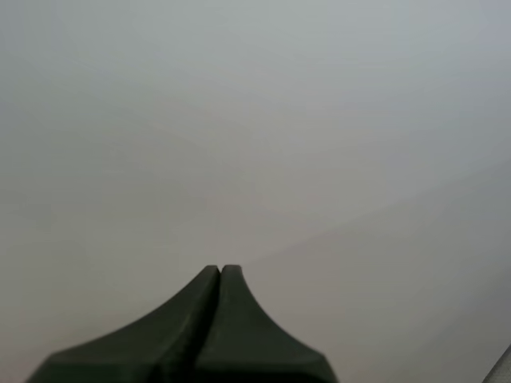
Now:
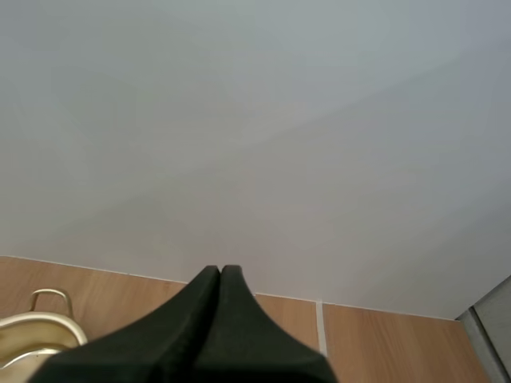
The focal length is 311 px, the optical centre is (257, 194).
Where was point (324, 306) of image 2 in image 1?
out of view
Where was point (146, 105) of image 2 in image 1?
[118, 239]
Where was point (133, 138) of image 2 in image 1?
[102, 268]
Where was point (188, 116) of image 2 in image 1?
[156, 250]
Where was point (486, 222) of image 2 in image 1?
[438, 345]
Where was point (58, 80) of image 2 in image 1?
[39, 217]
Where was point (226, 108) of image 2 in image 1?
[191, 244]
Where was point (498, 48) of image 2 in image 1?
[409, 202]
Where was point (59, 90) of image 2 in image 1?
[37, 225]
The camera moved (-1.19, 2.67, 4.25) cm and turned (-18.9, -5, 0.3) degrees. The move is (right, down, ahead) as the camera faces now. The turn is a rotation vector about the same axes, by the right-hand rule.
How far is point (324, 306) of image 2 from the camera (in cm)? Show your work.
In image 1: out of view, so can't triangulate
Depth by eye ≈ 57.4 cm
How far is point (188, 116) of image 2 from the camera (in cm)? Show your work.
In image 1: (156, 250)
Lens distortion: small
Without the rotation = (156, 250) rotated by (18.9, 5, -0.3) degrees = (186, 147)
Disparity in y = 147 − 116 = 31 px
Pixels from centre = 147 − 194 = -47 px
Depth = (focal length × move down − pixels from centre × move ahead) / disparity = (311 × 2.67 − (-47) × 4.25) / 31 = (830.37 − (-199.75)) / 31 = 1030.12 / 31 = 33.2 cm
